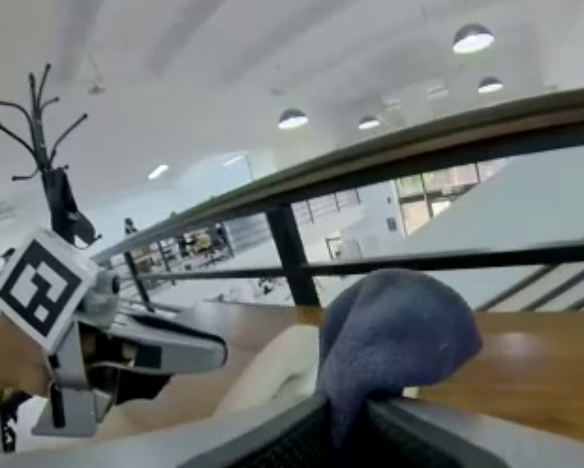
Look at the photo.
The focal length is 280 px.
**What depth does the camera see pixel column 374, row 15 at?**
approximately 4.428 m

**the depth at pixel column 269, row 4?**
approximately 3.896 m

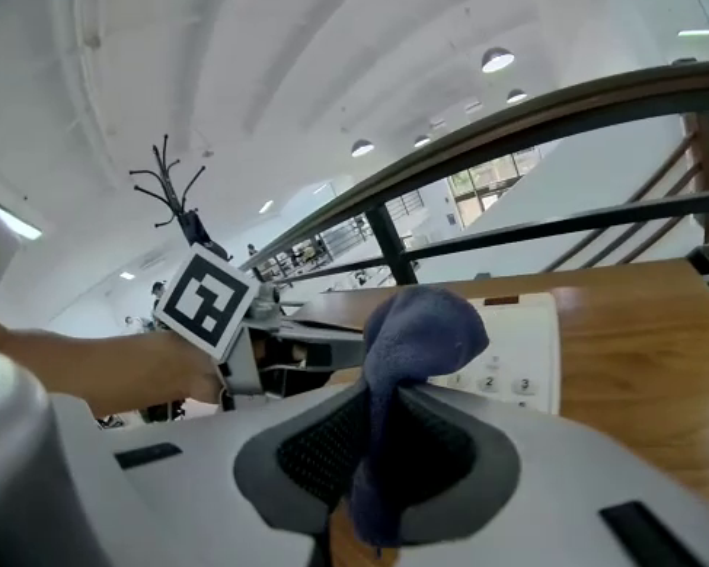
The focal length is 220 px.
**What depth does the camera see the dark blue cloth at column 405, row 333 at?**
approximately 0.108 m

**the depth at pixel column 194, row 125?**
approximately 3.178 m

